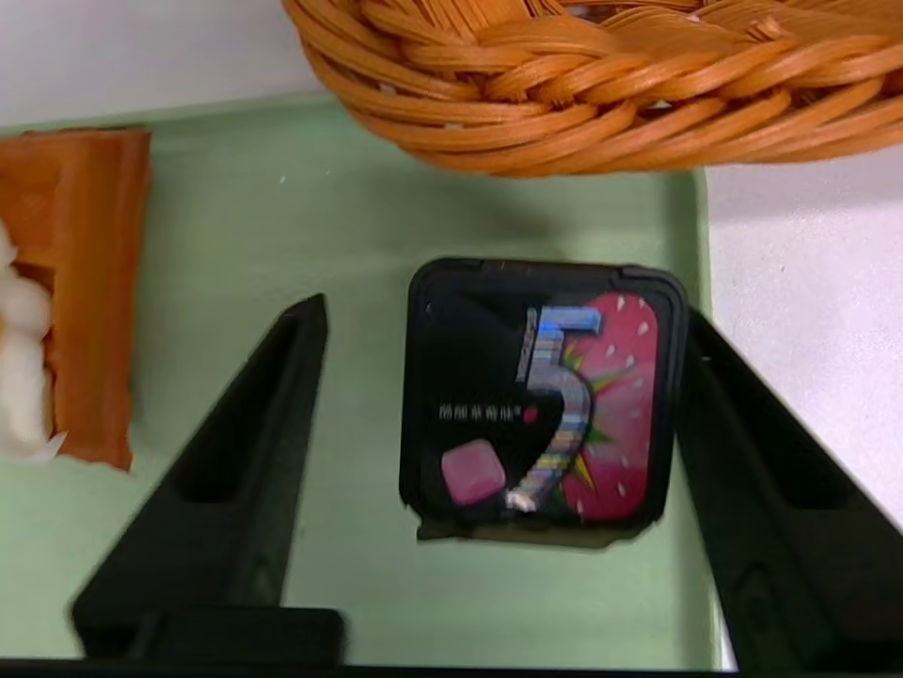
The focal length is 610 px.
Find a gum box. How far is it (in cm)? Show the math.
Pixel: (541, 395)
Endpoints: (536, 542), (549, 263)
Size in the image = sqrt((549 - 536)^2 + (542 - 263)^2) = 279 px
True size: about 4.3 cm
Depth = focal length * true size / size in the image = 610 * 4.3 / 279 = 9.4 cm
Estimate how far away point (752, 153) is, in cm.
8.5
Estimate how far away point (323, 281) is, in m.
0.183
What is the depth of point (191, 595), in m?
0.071
